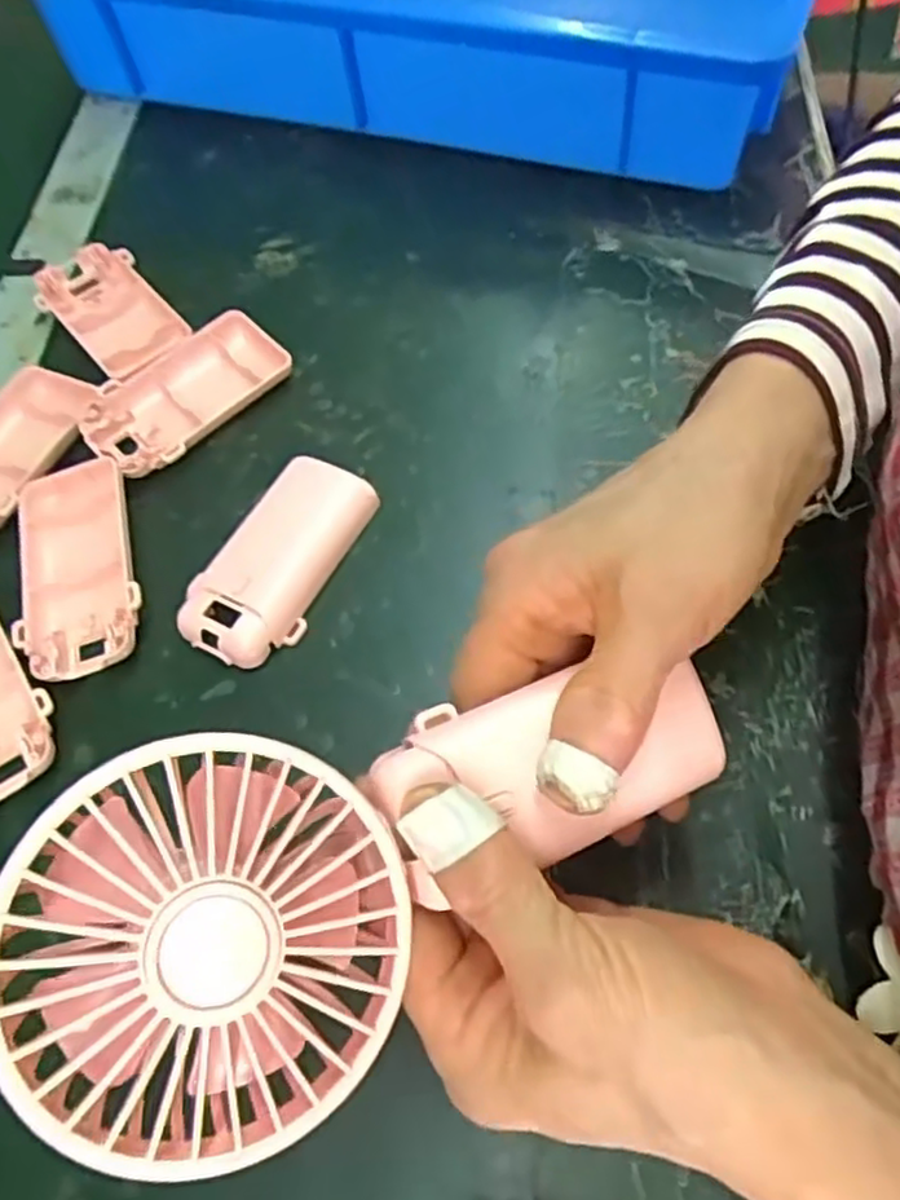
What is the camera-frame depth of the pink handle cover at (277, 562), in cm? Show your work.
Opposite edges: (332, 464), (218, 658)
Physical size across the line of sight ~ 9.3 cm
Size in the image = sqrt((332 - 218)**2 + (658 - 464)**2) = 225 px
Focal length ~ 840 px
Distance = focal length * physical size / size in the image = 840 * 9.3 / 225 = 34.7 cm
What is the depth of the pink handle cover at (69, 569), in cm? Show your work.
Opposite edges: (53, 472), (85, 676)
Physical size across the line of sight ~ 8.5 cm
Size in the image = sqrt((85 - 53)**2 + (676 - 472)**2) = 206 px
Distance = focal length * physical size / size in the image = 840 * 8.5 / 206 = 34.7 cm
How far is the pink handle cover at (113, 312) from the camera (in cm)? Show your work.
Opposite edges: (46, 265), (133, 374)
Physical size across the line of sight ~ 7.1 cm
Size in the image = sqrt((133 - 46)**2 + (374 - 265)**2) = 139 px
Distance = focal length * physical size / size in the image = 840 * 7.1 / 139 = 42.9 cm
